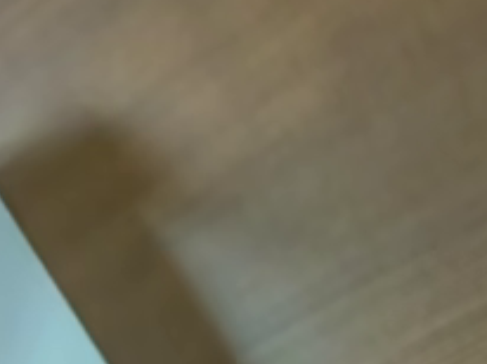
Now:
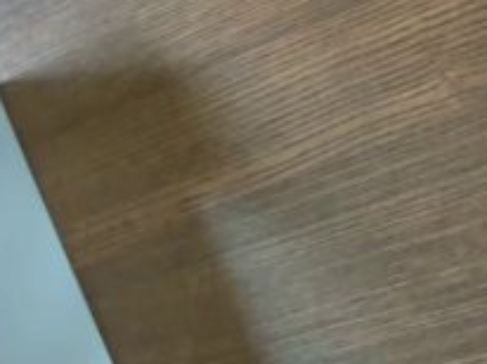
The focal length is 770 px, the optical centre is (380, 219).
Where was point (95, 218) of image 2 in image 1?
[74, 253]
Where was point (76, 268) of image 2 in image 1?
[66, 295]
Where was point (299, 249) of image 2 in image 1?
[233, 244]
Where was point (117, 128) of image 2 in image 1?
[78, 180]
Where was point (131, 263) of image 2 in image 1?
[107, 283]
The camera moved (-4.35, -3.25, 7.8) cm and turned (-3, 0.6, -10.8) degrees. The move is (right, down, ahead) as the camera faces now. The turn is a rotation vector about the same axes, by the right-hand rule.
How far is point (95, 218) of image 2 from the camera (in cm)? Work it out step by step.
Match in image 1: (74, 253)
Lens distortion: small
Without the rotation = (74, 253) rotated by (3, -0.6, 10.8) degrees = (67, 154)
Disparity in y = 154 - 218 = -64 px
Pixels from centre = 154 - 219 = -65 px
Depth = (focal length × move down - pixels from centre × move ahead) / disparity = (770 × (-3.25) - (-65) × 7.8) / (-64) = (-2502.5 - (-507)) / (-64) = -1995.5 / (-64) = 31.2 cm
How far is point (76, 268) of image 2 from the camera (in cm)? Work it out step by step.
Match in image 1: (66, 295)
Lens distortion: small
Without the rotation = (66, 295) rotated by (3, -0.6, 10.8) degrees = (52, 194)
Disparity in y = 194 - 268 = -74 px
Pixels from centre = 194 - 219 = -25 px
Depth = (focal length × move down - pixels from centre × move ahead) / disparity = (770 × (-3.25) - (-25) × 7.8) / (-74) = (-2502.5 - (-195)) / (-74) = -2307.5 / (-74) = 31.2 cm
